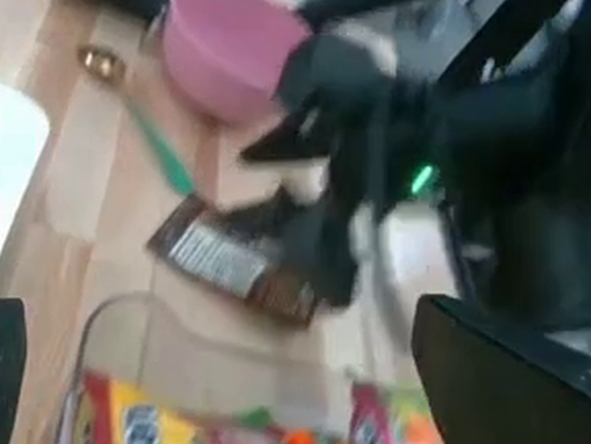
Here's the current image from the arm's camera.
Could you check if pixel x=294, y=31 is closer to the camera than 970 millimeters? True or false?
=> True.
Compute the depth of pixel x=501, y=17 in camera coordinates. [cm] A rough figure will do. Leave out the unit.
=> 68
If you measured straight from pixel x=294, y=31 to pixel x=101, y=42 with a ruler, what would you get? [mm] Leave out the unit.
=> 177
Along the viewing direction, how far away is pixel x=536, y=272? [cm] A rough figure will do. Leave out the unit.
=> 33
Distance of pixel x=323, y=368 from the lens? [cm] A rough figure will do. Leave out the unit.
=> 48
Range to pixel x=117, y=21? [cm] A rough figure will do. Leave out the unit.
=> 61
